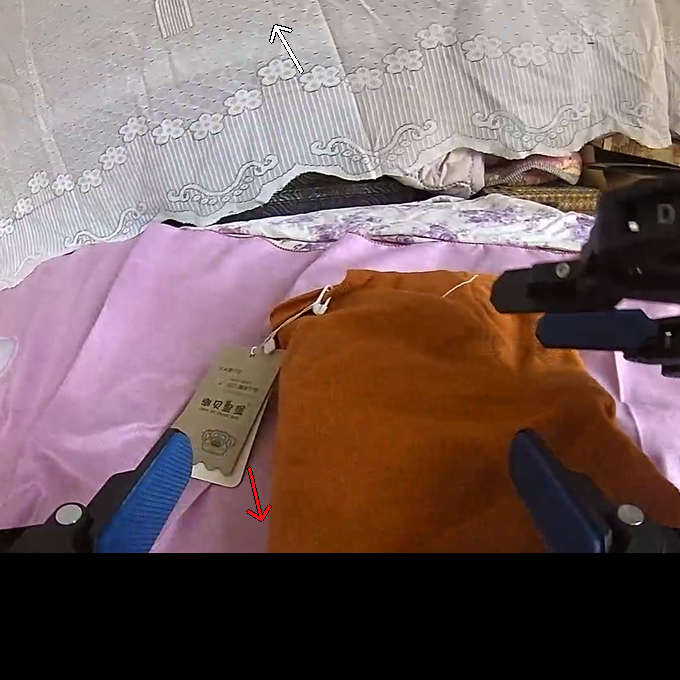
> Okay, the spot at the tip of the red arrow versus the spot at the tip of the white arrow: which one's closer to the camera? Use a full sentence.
Of the two, the spot at the tip of the red arrow and the spot at the tip of the white arrow, the one nearest the camera is the spot at the tip of the red arrow.
